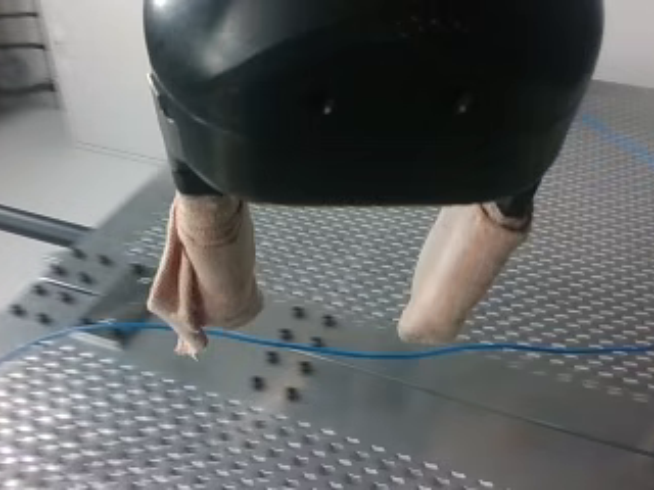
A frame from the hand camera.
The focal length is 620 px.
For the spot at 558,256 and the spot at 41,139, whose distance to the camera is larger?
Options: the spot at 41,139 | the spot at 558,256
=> the spot at 41,139
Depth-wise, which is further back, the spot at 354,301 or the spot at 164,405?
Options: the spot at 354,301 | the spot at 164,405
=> the spot at 354,301
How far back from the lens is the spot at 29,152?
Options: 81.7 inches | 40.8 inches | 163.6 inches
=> 81.7 inches
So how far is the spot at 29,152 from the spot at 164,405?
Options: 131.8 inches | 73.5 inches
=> 73.5 inches
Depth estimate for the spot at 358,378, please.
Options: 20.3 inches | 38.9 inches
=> 20.3 inches
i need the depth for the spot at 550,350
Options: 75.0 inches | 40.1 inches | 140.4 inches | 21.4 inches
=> 21.4 inches
